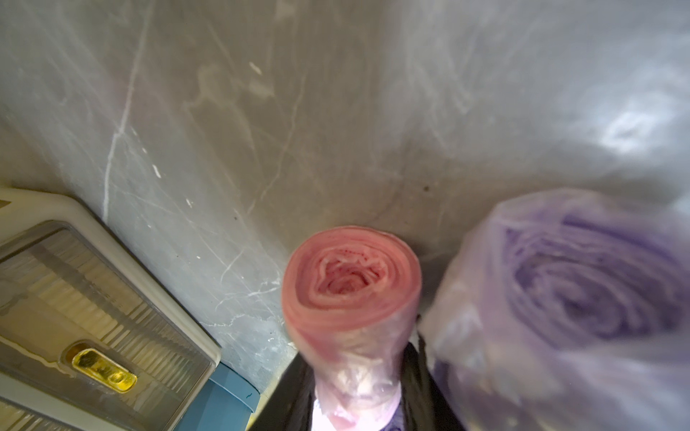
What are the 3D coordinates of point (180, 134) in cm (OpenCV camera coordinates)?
(-6.2, -2.8, 8.7)

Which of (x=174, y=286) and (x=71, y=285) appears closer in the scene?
(x=71, y=285)

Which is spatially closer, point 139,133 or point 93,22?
point 93,22

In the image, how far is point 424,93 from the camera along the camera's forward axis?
0.168 ft

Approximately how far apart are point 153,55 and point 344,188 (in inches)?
2.64

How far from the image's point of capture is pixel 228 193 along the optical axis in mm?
98

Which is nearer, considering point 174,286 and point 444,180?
point 444,180

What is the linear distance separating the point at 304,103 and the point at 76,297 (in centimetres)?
20.8

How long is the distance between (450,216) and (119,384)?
258mm

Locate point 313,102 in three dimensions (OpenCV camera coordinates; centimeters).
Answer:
(-1.0, -2.7, 6.2)

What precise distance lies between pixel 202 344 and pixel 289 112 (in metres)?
0.262

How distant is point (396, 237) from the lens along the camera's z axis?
0.077m

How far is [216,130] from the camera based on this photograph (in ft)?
0.262

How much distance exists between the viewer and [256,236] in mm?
109

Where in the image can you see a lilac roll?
[582, 283]

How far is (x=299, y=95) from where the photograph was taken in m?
0.062

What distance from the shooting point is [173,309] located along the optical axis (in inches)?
8.37

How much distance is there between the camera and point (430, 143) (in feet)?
0.186
